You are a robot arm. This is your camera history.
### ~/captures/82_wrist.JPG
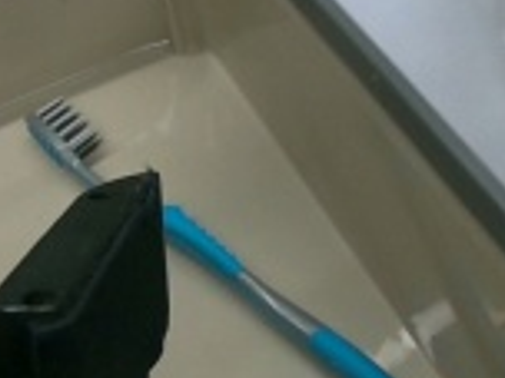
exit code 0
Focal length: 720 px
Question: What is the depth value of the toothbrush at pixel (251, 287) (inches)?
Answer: Roughly 9.1in.

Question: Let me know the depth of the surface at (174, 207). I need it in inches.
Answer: It's roughly 9.6in from the lens.

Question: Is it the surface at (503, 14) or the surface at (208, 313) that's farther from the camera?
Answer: The surface at (503, 14), it's more distant.

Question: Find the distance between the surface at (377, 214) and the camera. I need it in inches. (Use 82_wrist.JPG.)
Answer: Its depth is about 8.2in.

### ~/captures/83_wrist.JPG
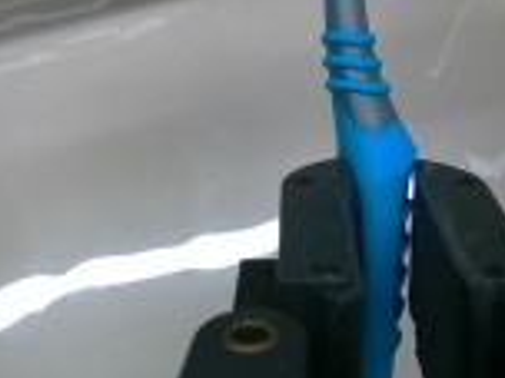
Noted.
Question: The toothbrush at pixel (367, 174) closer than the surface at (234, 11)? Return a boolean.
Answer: true

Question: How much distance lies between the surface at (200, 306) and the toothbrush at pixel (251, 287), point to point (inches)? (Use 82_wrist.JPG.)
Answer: 0.8in

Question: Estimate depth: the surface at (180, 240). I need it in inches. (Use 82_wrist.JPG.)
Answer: Roughly 9.5in from the viewpoint.

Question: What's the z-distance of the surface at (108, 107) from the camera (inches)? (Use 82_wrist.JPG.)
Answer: Looks like 11.4in.

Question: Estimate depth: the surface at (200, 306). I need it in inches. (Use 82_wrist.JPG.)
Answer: Close to 9.4in.

